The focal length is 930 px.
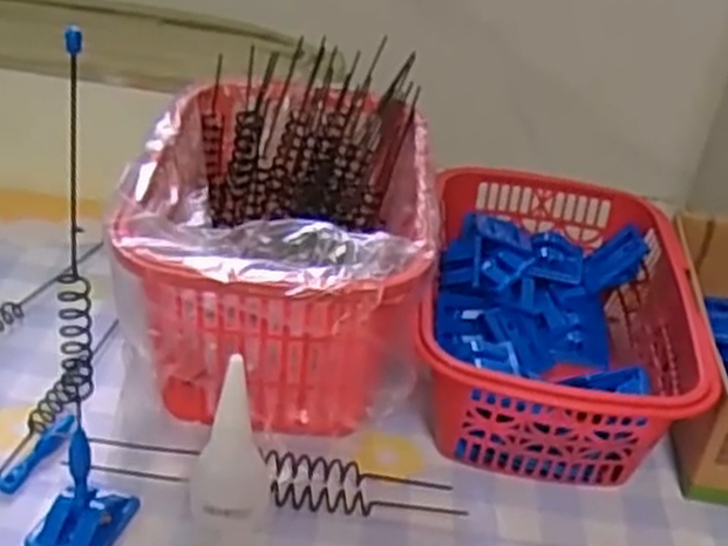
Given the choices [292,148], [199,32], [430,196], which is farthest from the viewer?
[199,32]

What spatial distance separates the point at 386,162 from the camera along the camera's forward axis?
575 mm

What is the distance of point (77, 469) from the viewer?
1.310ft

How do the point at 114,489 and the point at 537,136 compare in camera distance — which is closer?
the point at 114,489

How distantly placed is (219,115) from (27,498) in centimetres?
25.6

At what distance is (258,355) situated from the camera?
0.448m

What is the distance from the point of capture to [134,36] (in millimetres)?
635

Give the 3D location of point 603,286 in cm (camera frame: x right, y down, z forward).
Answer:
(14.8, 0.8, 58.3)

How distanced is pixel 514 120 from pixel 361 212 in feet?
0.659

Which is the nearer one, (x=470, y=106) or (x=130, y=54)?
(x=130, y=54)

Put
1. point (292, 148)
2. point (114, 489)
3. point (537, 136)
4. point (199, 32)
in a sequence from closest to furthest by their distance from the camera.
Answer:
point (114, 489) < point (292, 148) < point (199, 32) < point (537, 136)

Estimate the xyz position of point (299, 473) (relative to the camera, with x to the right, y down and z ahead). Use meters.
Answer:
(-0.031, 0.097, 0.449)

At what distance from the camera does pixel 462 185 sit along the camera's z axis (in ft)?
1.944

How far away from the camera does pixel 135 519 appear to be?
1.405ft

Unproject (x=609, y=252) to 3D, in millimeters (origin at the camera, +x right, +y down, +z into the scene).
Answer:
(152, -13, 583)

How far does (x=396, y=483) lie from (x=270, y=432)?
0.068 meters

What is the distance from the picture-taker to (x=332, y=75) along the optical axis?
593 millimetres

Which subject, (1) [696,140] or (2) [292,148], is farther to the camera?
(1) [696,140]

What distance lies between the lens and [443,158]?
0.709m

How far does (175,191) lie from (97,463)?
0.483 ft

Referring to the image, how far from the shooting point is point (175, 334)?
1.455 ft

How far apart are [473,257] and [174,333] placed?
193mm

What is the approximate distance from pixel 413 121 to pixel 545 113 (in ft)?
0.567
